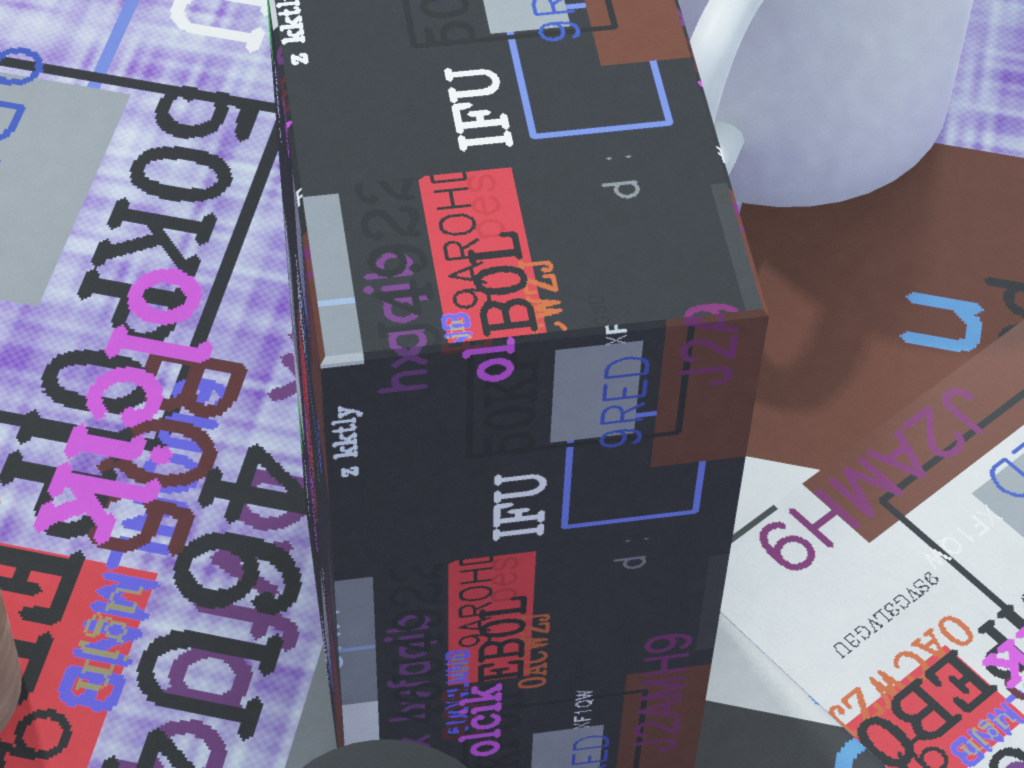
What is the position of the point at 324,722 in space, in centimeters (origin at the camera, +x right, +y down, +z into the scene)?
(-3.7, 6.7, 48.7)

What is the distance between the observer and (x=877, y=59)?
0.541 metres

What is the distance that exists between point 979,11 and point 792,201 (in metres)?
0.085

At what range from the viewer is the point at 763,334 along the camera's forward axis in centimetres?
35.6

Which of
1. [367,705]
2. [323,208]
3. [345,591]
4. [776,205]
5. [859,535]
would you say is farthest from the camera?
[776,205]

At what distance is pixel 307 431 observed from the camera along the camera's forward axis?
0.443 m

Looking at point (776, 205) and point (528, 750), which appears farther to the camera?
point (776, 205)

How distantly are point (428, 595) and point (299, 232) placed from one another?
6.6 centimetres

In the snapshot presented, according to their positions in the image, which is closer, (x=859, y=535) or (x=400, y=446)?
(x=400, y=446)

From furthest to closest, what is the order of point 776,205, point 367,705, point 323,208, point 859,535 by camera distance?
point 776,205 > point 859,535 > point 367,705 > point 323,208

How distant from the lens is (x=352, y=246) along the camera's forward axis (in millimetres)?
358

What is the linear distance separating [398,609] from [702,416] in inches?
2.51

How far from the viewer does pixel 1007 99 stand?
1.962 feet

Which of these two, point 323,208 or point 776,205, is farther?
point 776,205

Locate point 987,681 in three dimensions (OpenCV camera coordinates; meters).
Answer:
(0.096, 0.060, 0.496)

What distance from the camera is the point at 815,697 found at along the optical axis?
1.616 feet

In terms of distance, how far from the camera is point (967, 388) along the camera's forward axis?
0.542 metres

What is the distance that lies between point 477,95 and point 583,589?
0.084 m

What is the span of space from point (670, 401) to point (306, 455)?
0.120 meters

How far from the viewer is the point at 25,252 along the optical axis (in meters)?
0.561

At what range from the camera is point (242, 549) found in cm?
51.2

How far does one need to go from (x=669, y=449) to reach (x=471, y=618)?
0.051 meters

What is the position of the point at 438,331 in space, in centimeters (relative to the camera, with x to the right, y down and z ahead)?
(-1.0, -0.7, 34.9)
